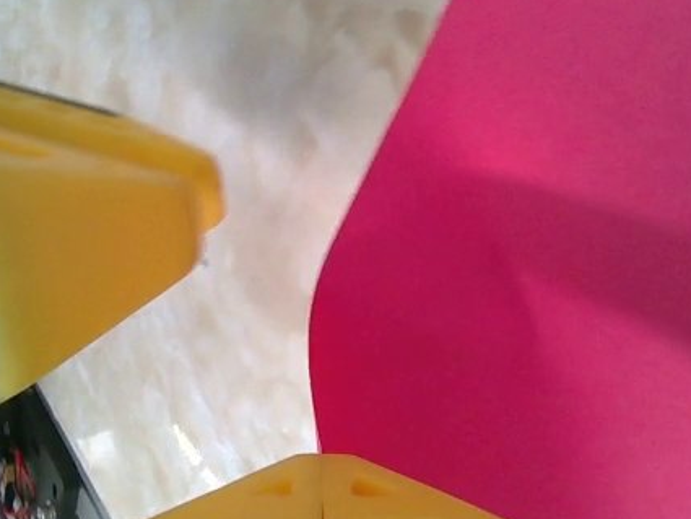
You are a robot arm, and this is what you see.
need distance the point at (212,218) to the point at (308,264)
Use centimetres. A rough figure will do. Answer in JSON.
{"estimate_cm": 6}
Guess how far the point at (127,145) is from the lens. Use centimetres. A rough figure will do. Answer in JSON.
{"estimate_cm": 12}
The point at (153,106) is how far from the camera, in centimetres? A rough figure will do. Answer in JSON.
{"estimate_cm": 25}
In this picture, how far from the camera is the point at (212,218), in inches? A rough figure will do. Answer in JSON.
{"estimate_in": 5}
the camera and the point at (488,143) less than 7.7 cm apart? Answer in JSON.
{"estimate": false}
